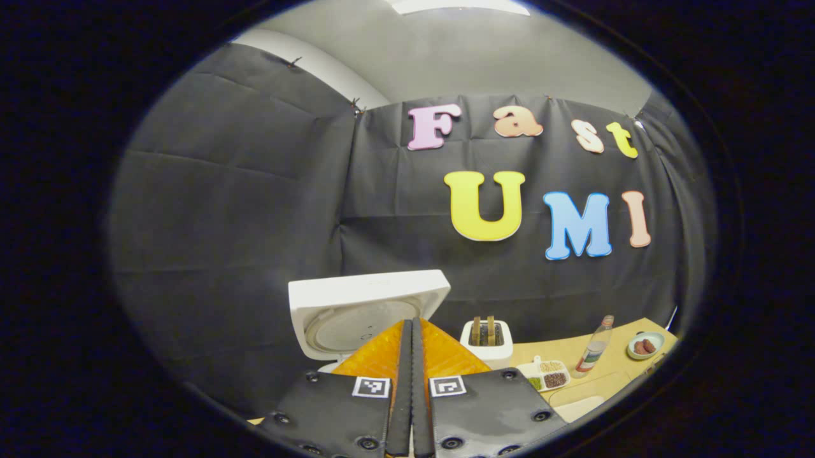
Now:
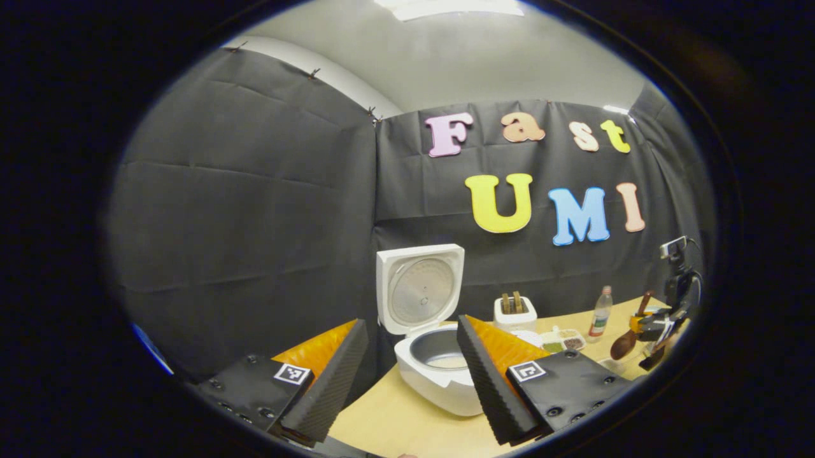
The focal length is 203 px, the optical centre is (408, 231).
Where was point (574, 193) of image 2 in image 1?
[573, 199]
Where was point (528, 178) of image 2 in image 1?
[520, 177]
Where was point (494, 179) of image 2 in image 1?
[479, 177]
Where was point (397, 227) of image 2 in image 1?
[364, 227]
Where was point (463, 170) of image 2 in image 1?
[445, 165]
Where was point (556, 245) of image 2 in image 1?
[549, 259]
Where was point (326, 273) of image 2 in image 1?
[278, 273]
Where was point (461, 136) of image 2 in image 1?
[445, 128]
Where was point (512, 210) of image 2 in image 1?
[499, 214]
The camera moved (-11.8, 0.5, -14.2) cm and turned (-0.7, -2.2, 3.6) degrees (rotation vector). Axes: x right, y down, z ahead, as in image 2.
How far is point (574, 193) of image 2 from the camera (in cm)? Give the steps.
Same point in image 1: (573, 199)
Lens distortion: too large to triangulate
Estimated depth: about 75.4 cm
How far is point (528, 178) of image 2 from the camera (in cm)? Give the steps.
Same point in image 1: (520, 177)
Lens distortion: too large to triangulate
Estimated depth: about 85.5 cm
